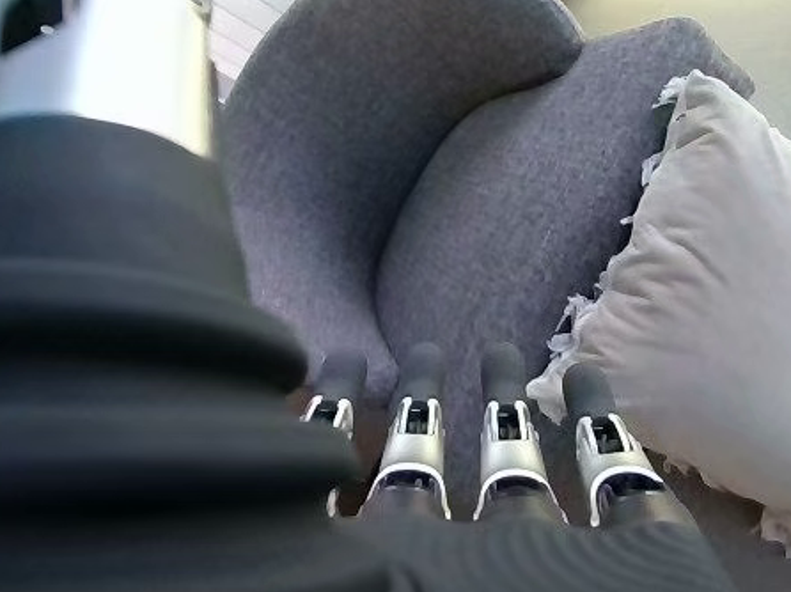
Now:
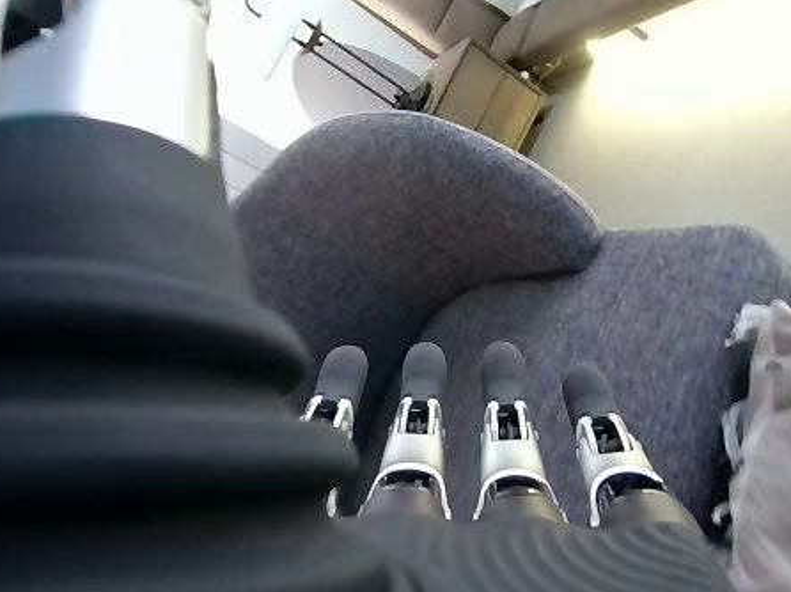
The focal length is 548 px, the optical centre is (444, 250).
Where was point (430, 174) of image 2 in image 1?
out of view
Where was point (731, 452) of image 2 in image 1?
[644, 184]
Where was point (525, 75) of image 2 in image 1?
out of view
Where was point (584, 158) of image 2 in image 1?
[605, 7]
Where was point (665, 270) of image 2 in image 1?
[622, 59]
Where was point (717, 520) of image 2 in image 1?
[622, 222]
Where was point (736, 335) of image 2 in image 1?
[661, 100]
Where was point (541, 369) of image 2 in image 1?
[520, 148]
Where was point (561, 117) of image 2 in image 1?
out of view
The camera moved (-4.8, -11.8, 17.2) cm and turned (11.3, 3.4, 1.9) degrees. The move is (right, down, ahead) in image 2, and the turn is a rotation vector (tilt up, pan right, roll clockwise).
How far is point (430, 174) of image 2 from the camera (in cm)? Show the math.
In image 1: out of view, so can't triangulate
Estimated depth ≈ 66.2 cm
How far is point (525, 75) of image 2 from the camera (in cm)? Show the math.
In image 1: out of view, so can't triangulate
Estimated depth ≈ 180.7 cm
